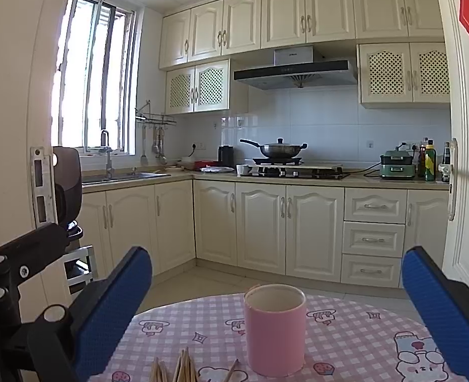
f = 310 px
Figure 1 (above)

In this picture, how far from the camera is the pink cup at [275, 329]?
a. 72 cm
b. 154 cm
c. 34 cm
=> c
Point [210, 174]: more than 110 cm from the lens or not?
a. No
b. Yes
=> b
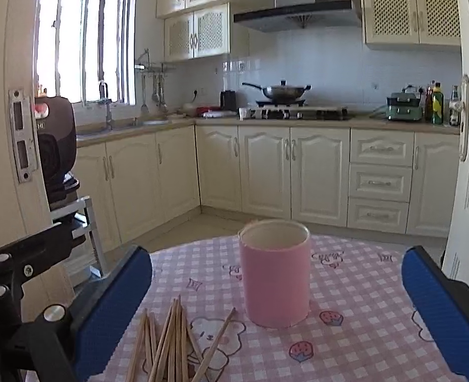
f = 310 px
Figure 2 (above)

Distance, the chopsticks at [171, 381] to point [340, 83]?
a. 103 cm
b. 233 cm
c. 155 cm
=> b
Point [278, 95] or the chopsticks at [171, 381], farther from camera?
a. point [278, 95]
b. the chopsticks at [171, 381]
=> a
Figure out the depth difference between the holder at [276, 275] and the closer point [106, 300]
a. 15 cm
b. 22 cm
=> b
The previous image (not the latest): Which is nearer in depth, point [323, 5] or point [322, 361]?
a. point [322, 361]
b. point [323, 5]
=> a
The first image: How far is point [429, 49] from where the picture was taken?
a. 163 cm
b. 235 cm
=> a
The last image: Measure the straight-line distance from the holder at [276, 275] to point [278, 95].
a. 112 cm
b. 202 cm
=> b
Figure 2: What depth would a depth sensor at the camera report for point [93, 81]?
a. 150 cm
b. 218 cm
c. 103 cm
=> b
